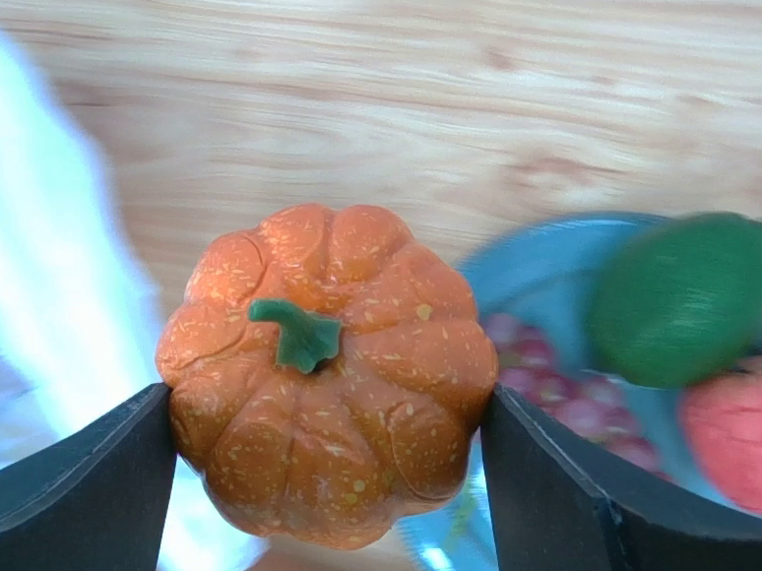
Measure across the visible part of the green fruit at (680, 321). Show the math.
Physical span ≈ 7.2 cm
Endpoints: (680, 218), (680, 386)
Span in pixels = 386 - 218 = 168 px
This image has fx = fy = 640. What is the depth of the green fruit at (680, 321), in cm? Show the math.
Depth = focal length * physical span / span in pixels = 640 * 7.2 / 168 = 27.4 cm
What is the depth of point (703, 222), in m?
0.253
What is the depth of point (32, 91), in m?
0.232
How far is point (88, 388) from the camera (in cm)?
19.7
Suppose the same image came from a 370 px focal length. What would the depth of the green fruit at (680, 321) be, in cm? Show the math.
Depth = focal length * physical span / span in pixels = 370 * 7.2 / 168 = 15.9 cm
